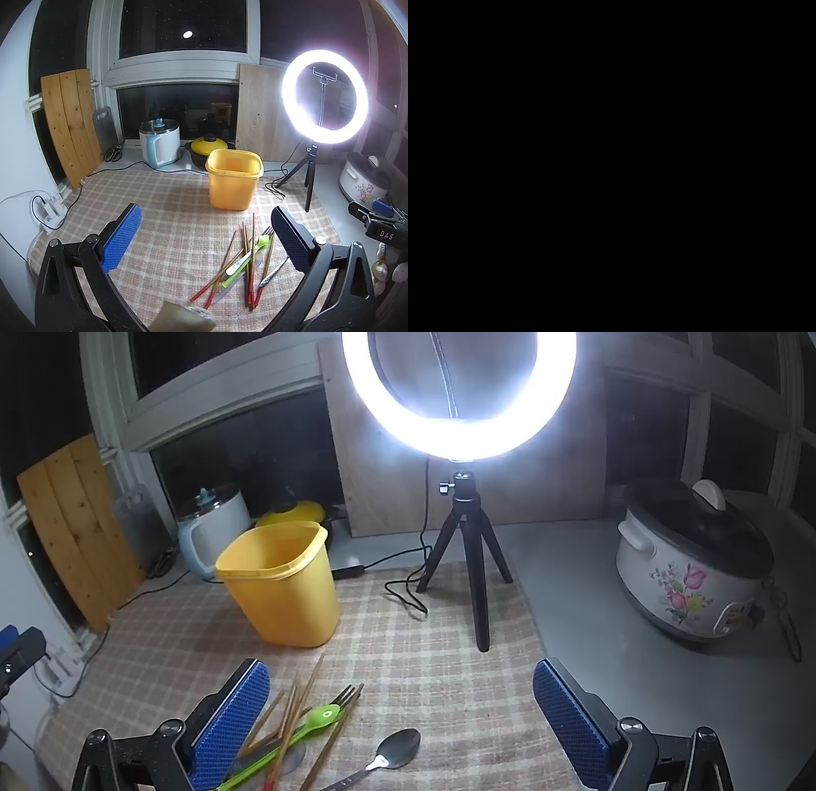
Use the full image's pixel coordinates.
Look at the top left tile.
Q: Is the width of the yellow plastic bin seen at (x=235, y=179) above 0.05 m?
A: Yes.
